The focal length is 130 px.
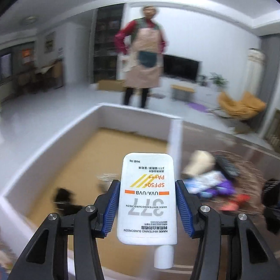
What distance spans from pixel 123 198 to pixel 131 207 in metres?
0.012

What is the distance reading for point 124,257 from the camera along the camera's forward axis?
188 millimetres

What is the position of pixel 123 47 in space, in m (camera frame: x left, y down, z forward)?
(0.192, -1.035, 1.202)

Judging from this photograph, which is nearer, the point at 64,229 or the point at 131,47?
the point at 64,229

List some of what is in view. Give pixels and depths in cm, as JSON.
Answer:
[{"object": "white-walled box", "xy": [50, 151], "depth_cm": 29.9}, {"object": "white sunscreen tube", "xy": [147, 198], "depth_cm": 10.8}]

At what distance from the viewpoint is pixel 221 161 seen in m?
0.385

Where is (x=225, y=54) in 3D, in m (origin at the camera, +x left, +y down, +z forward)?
(-1.894, -1.972, 2.048)

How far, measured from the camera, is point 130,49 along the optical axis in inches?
47.57

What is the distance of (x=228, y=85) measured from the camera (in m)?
2.374

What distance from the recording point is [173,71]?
9.179ft

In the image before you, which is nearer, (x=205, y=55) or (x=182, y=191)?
(x=182, y=191)

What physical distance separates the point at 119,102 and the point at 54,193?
237.1 centimetres

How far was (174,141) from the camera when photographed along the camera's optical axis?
344 mm

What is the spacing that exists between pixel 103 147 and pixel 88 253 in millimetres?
411

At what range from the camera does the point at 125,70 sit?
1.375m

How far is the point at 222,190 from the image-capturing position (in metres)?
0.304

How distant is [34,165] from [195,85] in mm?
3111

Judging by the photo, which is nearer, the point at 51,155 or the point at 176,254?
the point at 176,254
